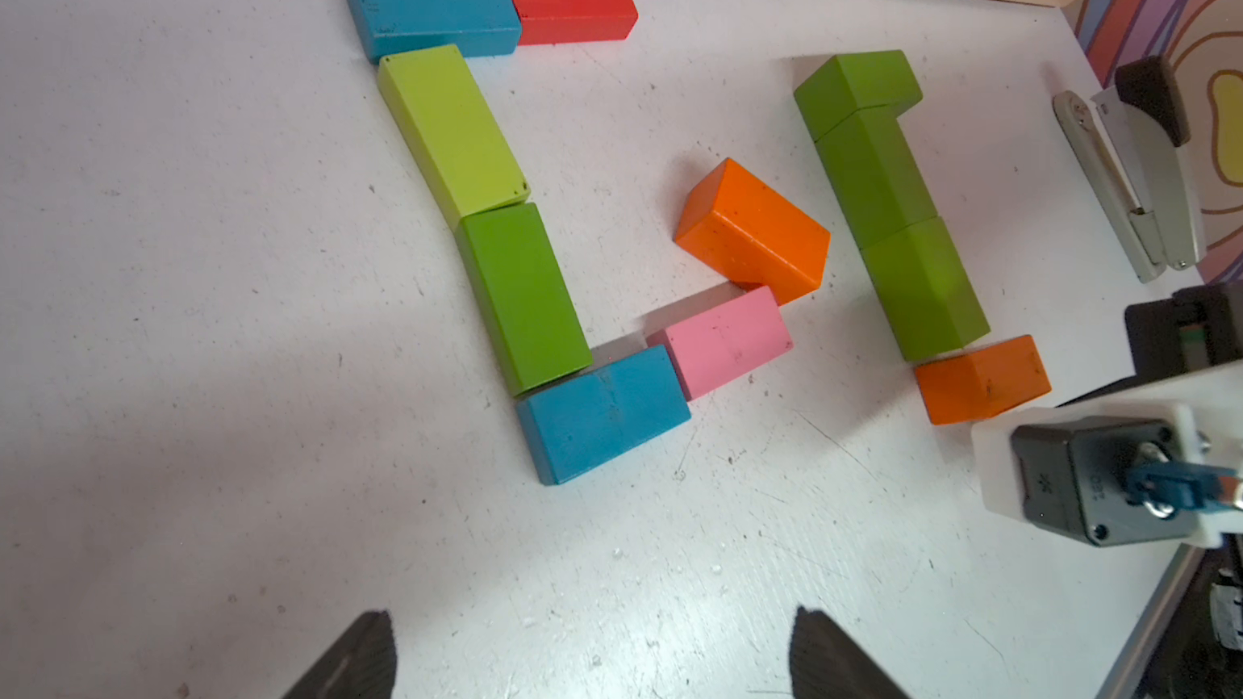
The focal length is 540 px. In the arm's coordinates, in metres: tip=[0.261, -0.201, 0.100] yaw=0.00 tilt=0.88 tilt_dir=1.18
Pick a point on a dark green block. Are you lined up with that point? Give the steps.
Dark green block: pixel (523, 297)
Spot straight below the gripper: (472, 594)
Error right in the image ≈ 0.008 m
Error up in the image ≈ 0.090 m
Image right, in the arm's axes = (cos(yaw), sin(yaw)) = (cos(0.00), sin(0.00)) = (1.000, 0.000)
Image up, in the arm's axes = (-sin(yaw), cos(yaw)) = (0.000, 1.000)
Move = error right × image right + error up × image up = 0.008 × (1.000, 0.000) + 0.090 × (0.000, 1.000) = (0.008, 0.090) m
Goal = tip + move = (0.261, -0.201) + (0.008, 0.090) = (0.269, -0.111) m
Distance to move = √(0.008² + 0.090²) = 0.090 m
Lined up (within 0.02 m)? 0.090 ≥ 0.02, so no
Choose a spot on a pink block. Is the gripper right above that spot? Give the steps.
Pink block: pixel (724, 338)
Spot straight below the gripper: (472, 594)
Error right in the image ≈ 0.093 m
Error up in the image ≈ 0.087 m
Image right, in the arm's axes = (cos(yaw), sin(yaw)) = (cos(0.00), sin(0.00)) = (1.000, 0.000)
Image up, in the arm's axes = (-sin(yaw), cos(yaw)) = (0.000, 1.000)
Move = error right × image right + error up × image up = 0.093 × (1.000, 0.000) + 0.087 × (0.000, 1.000) = (0.093, 0.087) m
Goal = tip + move = (0.261, -0.201) + (0.093, 0.087) = (0.354, -0.114) m
Distance to move = √(0.093² + 0.087²) = 0.127 m
Lined up (within 0.02 m)? 0.127 ≥ 0.02, so no
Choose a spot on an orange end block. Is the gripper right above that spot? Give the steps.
Orange end block: pixel (980, 381)
Spot straight below the gripper: (472, 594)
Error right in the image ≈ 0.230 m
Error up in the image ≈ 0.081 m
Image right, in the arm's axes = (cos(yaw), sin(yaw)) = (cos(0.00), sin(0.00)) = (1.000, 0.000)
Image up, in the arm's axes = (-sin(yaw), cos(yaw)) = (0.000, 1.000)
Move = error right × image right + error up × image up = 0.230 × (1.000, 0.000) + 0.081 × (0.000, 1.000) = (0.230, 0.081) m
Goal = tip + move = (0.261, -0.201) + (0.230, 0.081) = (0.491, -0.120) m
Distance to move = √(0.230² + 0.081²) = 0.244 m
Lined up (within 0.02 m)? 0.244 ≥ 0.02, so no
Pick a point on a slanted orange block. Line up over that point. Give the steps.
Slanted orange block: pixel (755, 229)
Spot straight below the gripper: (472, 594)
Error right in the image ≈ 0.101 m
Error up in the image ≈ 0.128 m
Image right, in the arm's axes = (cos(yaw), sin(yaw)) = (cos(0.00), sin(0.00)) = (1.000, 0.000)
Image up, in the arm's axes = (-sin(yaw), cos(yaw)) = (0.000, 1.000)
Move = error right × image right + error up × image up = 0.101 × (1.000, 0.000) + 0.128 × (0.000, 1.000) = (0.101, 0.128) m
Goal = tip + move = (0.261, -0.201) + (0.101, 0.128) = (0.362, -0.073) m
Distance to move = √(0.101² + 0.128²) = 0.163 m
Lined up to begin with (within 0.02 m)? 0.163 ≥ 0.02, so no
